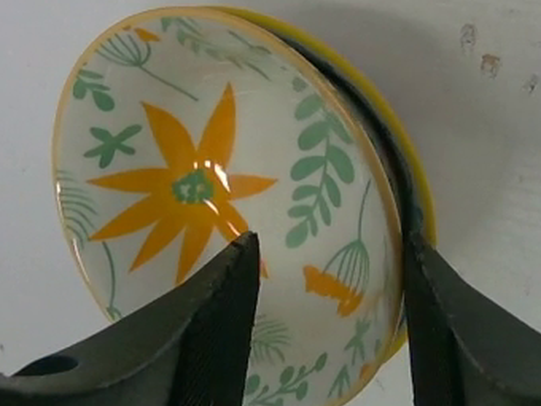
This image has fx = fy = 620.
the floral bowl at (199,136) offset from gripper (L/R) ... left: 5 cm
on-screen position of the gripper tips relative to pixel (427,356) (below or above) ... above
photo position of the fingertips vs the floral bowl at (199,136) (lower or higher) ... lower
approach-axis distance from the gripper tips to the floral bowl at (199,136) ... 7 cm
